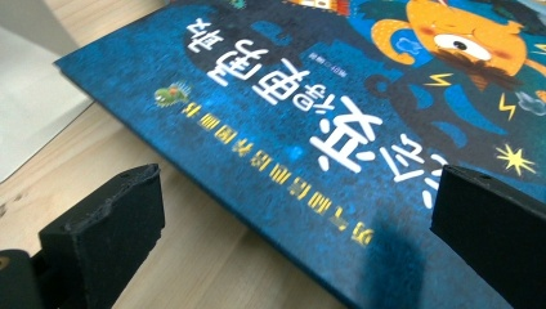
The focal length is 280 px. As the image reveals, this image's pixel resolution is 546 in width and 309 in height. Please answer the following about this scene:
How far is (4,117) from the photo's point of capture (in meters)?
0.152

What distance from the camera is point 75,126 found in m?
0.156

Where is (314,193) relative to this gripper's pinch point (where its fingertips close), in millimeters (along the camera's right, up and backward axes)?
(5, -6, 14)

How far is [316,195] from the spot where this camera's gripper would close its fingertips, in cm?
1.7

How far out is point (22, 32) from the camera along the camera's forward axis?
0.577 ft

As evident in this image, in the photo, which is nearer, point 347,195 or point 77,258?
point 77,258

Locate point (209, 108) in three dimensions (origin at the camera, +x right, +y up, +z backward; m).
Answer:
(-0.028, 0.020, -0.123)

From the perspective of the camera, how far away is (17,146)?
145 millimetres

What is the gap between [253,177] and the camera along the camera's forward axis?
0.101 metres

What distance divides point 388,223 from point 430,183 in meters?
0.027

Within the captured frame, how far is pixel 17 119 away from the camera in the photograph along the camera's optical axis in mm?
152

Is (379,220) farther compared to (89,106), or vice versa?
(89,106)

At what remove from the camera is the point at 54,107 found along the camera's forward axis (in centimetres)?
15.9

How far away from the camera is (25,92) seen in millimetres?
161

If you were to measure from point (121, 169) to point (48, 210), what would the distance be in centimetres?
3.6

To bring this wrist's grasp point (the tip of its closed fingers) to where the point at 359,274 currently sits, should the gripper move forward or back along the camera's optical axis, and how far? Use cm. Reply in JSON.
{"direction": "back", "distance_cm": 2.8}

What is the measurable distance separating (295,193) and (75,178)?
4.62 inches

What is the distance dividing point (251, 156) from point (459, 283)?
0.262 feet

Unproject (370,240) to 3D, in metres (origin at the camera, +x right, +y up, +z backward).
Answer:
(0.032, -0.028, -0.092)

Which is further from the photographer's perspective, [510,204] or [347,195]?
[347,195]

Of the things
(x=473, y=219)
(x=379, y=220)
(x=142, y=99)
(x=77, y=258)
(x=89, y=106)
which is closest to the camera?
(x=77, y=258)

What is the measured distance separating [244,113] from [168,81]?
42 millimetres

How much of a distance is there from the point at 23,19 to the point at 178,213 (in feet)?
0.488

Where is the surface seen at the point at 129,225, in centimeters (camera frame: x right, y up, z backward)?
(-3.5, -1.8, -6.8)

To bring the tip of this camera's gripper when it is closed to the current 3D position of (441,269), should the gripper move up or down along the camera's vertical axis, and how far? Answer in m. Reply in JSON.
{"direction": "down", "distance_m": 0.029}

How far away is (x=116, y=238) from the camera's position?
6.4 cm

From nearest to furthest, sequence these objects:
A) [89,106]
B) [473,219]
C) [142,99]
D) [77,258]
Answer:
1. [77,258]
2. [473,219]
3. [142,99]
4. [89,106]
